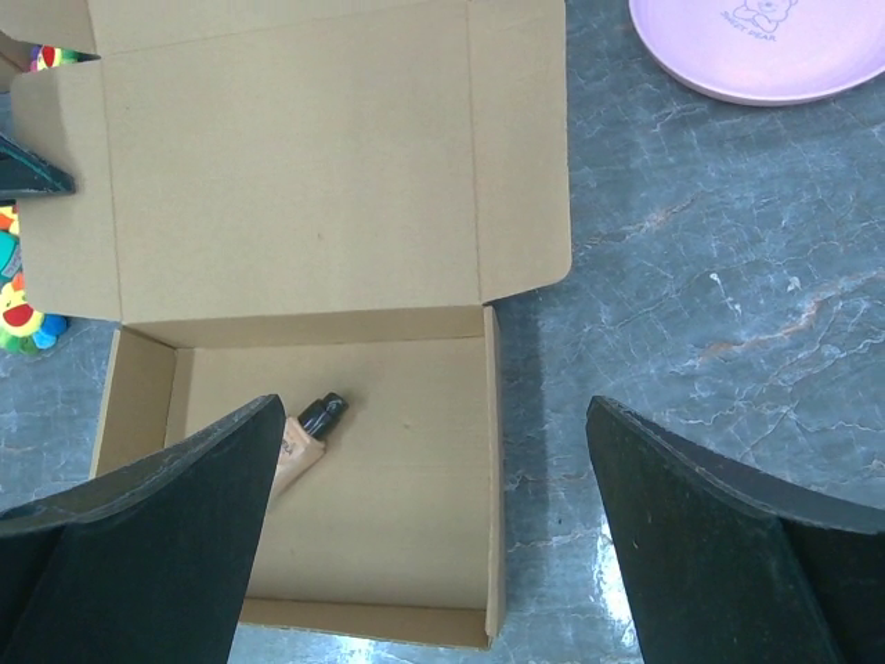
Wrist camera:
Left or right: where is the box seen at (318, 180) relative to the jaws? Going by the photo, left.
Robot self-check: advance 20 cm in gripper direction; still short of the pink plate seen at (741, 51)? yes
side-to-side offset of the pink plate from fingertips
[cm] Best guess: 22.5 cm right.
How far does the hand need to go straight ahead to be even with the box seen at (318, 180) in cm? The box seen at (318, 180): 20.4 cm.
